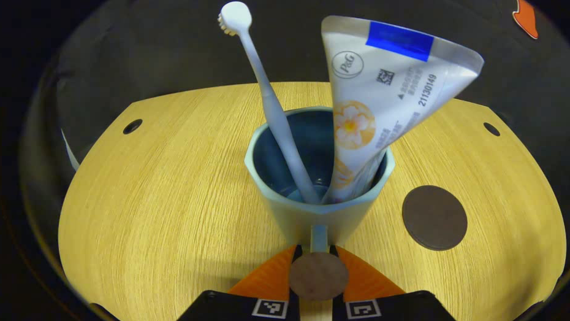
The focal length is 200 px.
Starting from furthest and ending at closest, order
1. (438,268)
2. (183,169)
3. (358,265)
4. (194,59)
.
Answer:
(194,59) → (183,169) → (438,268) → (358,265)

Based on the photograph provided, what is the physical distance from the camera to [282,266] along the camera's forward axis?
10.2 cm

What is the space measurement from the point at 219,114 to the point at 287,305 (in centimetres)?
40.0

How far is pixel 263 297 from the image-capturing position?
2.83 inches

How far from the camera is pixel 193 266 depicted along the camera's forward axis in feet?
0.617

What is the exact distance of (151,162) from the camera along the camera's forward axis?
12.52 inches

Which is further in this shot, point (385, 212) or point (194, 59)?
point (194, 59)

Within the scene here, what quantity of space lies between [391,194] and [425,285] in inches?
5.85

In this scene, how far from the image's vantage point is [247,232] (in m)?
0.218

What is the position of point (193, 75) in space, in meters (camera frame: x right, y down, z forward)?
(-0.260, -0.261, 0.455)

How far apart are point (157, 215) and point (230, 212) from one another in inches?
4.97

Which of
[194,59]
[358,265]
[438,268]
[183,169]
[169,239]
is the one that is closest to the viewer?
[358,265]

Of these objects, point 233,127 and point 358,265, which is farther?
point 233,127

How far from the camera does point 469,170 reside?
9.21 inches

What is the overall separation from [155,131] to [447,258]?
596 millimetres

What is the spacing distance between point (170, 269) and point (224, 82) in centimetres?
49.6

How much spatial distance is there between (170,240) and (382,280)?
0.821 ft

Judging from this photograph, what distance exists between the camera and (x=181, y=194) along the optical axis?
0.857ft

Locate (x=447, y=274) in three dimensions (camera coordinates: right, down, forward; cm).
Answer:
(18.9, 15.9, 13.6)

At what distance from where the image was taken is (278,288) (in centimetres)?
7.9

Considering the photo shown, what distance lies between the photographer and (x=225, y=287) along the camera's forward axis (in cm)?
17.1

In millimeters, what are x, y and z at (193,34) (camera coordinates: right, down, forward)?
(-243, -348, 351)

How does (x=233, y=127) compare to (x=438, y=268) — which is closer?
(x=438, y=268)
